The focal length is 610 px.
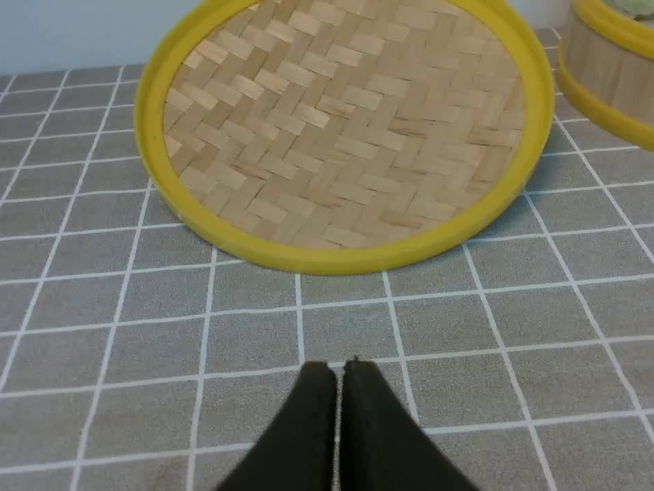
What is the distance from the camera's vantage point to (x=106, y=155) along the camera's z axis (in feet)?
1.436

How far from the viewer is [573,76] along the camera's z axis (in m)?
0.452

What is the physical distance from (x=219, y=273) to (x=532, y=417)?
0.176m

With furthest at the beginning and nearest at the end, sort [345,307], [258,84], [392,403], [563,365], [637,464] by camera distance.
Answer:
[258,84] > [345,307] > [563,365] > [637,464] > [392,403]

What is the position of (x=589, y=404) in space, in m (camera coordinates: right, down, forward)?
(0.114, 0.069, 0.267)

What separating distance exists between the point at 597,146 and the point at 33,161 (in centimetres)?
38.8

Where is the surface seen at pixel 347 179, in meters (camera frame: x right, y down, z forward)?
(0.013, -0.041, 0.379)

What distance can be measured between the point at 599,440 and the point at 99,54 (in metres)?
0.501

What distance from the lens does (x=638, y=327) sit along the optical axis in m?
0.298

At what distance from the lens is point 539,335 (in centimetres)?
29.7

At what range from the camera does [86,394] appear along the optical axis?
28.3 cm

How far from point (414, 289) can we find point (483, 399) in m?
0.072

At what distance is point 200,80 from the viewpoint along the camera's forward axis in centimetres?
41.1

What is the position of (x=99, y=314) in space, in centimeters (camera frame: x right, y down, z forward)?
(-11.9, 3.6, 32.1)

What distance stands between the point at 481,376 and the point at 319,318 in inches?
3.28

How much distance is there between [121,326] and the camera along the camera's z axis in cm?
31.4

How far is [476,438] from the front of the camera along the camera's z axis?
0.258m

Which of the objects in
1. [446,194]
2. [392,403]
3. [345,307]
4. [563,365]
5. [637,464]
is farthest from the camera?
[446,194]

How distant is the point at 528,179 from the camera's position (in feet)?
1.160

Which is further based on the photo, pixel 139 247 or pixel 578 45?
pixel 578 45

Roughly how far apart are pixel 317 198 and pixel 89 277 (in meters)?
0.137

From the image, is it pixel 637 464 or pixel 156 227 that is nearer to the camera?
pixel 637 464

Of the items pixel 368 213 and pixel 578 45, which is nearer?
pixel 368 213
